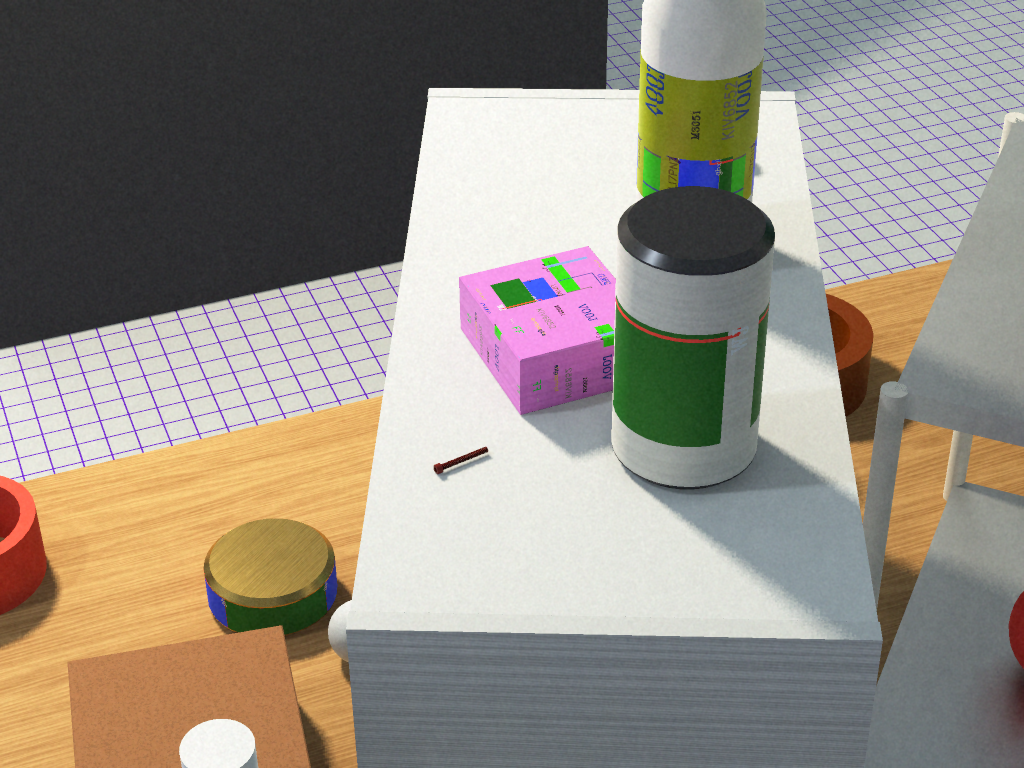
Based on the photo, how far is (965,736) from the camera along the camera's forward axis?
1147 mm

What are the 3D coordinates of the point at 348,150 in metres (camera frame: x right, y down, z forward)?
(-0.222, -0.317, 2.611)

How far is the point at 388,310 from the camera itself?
8.710 ft

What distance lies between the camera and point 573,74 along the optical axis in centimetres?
267.6

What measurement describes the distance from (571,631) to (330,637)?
0.45 meters

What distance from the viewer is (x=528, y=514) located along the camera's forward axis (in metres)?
0.84

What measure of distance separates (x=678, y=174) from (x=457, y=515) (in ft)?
0.73

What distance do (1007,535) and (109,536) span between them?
609 mm

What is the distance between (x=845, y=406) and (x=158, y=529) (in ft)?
1.65

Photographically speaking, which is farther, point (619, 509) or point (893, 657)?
point (893, 657)

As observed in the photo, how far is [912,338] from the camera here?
1498mm

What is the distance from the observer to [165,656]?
3.759 ft

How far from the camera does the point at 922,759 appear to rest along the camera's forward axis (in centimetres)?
113.3

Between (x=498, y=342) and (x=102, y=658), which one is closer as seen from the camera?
(x=498, y=342)

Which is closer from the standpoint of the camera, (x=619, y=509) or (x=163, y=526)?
(x=619, y=509)

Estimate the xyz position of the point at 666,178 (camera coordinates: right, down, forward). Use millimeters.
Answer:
(77, -102, 959)

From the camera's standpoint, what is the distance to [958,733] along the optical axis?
114.9 cm
